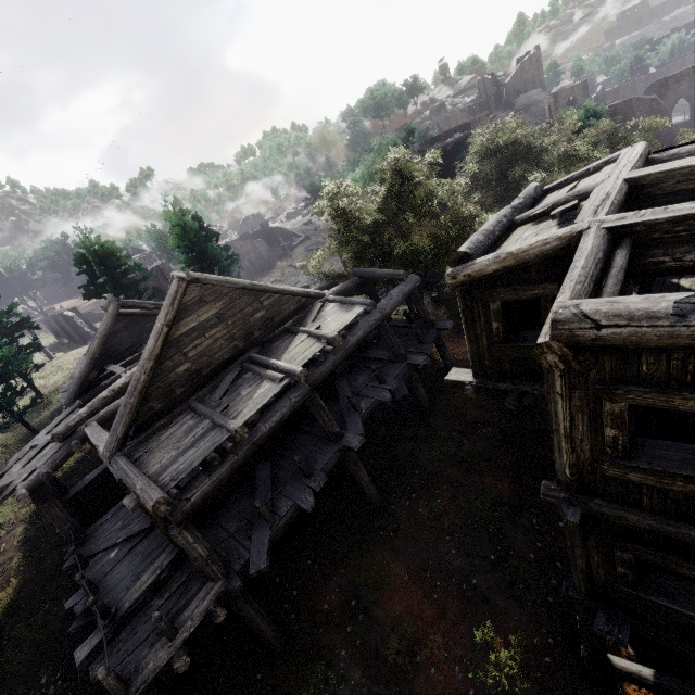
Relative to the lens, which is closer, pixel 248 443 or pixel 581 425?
pixel 581 425

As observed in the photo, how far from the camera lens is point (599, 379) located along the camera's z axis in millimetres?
3982

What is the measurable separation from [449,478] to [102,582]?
1079 cm

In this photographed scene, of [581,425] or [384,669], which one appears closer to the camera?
[581,425]

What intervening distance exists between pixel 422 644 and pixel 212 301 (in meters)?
10.9

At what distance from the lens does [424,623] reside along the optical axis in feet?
29.9

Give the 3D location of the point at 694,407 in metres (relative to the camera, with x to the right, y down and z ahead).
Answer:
(3.43, 0.60, 3.43)

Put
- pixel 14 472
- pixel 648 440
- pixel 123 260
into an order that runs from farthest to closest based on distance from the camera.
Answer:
pixel 123 260 → pixel 14 472 → pixel 648 440

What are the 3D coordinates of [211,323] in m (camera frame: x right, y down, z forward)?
(-4.18, -0.75, 10.66)

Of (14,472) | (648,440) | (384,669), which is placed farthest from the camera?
(14,472)

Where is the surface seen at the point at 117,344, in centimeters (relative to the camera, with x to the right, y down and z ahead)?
(-1375, -16, 2080)

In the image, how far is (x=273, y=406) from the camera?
9.52m

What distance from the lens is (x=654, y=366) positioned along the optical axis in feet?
11.6

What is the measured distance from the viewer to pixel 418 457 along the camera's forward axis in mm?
12742

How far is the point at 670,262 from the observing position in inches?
181

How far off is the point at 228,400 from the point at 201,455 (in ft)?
6.10

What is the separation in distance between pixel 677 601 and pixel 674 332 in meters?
4.58

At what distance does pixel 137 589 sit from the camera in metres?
8.99

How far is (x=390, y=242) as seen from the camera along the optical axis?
15094mm

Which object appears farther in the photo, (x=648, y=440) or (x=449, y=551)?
(x=449, y=551)

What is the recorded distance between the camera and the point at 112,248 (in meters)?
30.7

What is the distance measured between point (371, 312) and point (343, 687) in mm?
10459

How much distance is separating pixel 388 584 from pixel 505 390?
680cm
